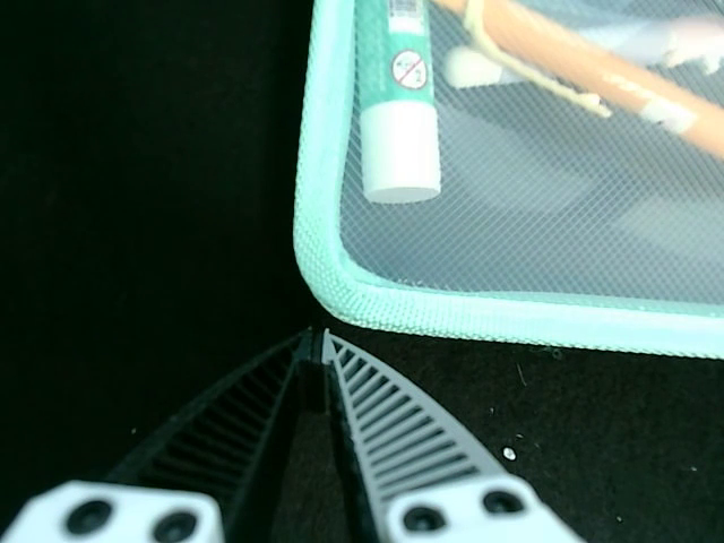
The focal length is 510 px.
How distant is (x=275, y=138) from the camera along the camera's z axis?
0.525 ft

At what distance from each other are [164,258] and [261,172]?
40 millimetres

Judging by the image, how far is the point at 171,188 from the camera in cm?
15.7

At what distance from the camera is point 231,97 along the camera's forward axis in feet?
0.521

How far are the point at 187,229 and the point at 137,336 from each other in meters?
0.036

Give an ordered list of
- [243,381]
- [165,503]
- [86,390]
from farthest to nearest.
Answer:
[86,390] > [243,381] > [165,503]

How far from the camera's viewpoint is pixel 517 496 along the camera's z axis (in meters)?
0.077

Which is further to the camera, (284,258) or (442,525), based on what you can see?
(284,258)

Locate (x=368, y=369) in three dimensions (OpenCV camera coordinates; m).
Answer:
(0.004, 0.023, 0.112)

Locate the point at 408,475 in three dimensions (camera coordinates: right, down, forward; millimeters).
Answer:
(10, 35, 86)

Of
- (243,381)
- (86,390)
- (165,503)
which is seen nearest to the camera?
(165,503)

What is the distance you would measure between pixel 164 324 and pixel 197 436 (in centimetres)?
7.2

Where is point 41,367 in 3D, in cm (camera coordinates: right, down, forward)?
(-9.3, 3.1, 15.5)

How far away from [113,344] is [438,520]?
119mm

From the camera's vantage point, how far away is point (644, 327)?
0.451 ft

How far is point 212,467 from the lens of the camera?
3.44 inches

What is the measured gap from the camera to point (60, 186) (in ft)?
0.508

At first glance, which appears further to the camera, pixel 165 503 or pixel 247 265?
pixel 247 265

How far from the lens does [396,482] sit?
84mm

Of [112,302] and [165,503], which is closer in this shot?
[165,503]

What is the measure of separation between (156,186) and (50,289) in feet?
0.145

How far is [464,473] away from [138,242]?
117 mm

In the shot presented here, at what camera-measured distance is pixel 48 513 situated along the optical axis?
0.071 meters
